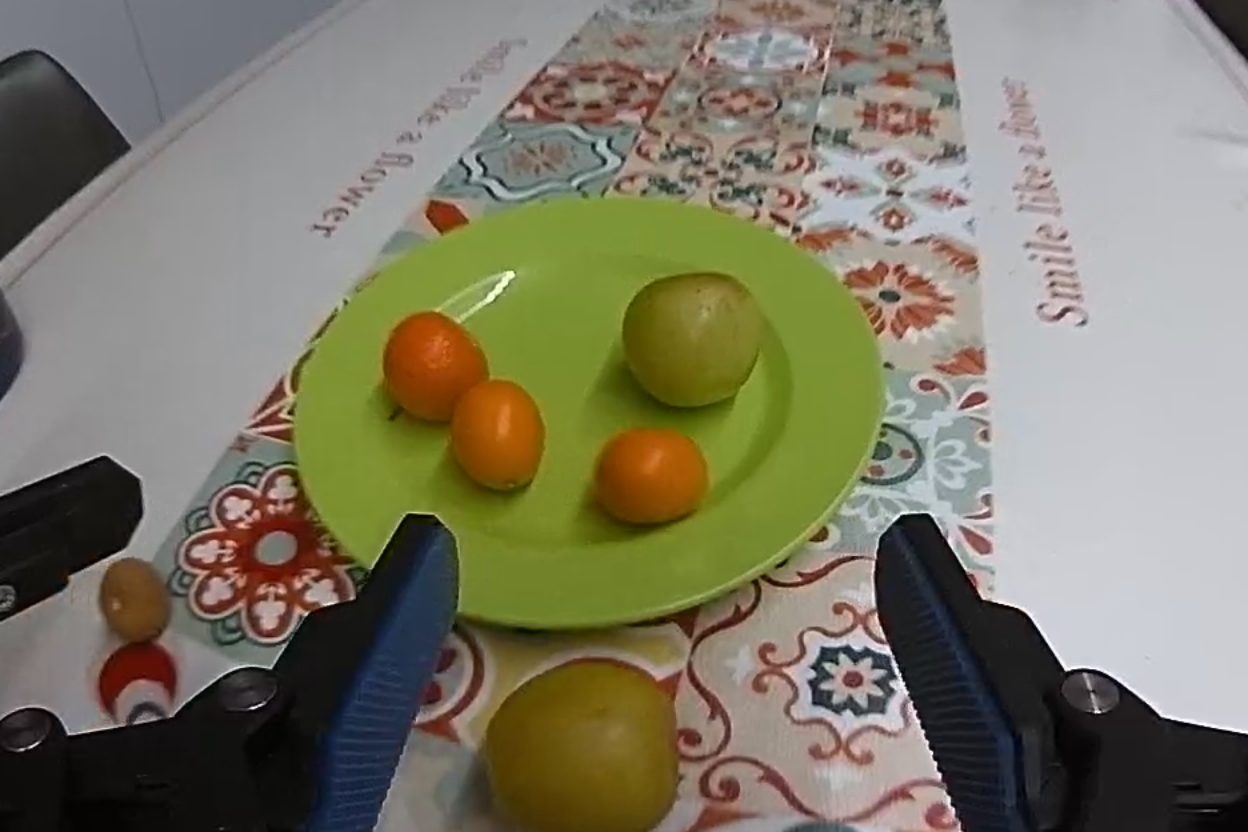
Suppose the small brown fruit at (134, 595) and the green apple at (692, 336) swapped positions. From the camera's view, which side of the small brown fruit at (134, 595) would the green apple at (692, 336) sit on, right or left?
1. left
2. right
1. left
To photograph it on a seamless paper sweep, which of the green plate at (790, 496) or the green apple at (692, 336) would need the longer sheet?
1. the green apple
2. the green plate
2. the green plate
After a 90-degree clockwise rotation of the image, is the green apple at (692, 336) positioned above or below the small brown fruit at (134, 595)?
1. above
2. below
2. below
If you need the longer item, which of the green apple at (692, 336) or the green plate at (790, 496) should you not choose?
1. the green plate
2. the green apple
2. the green apple
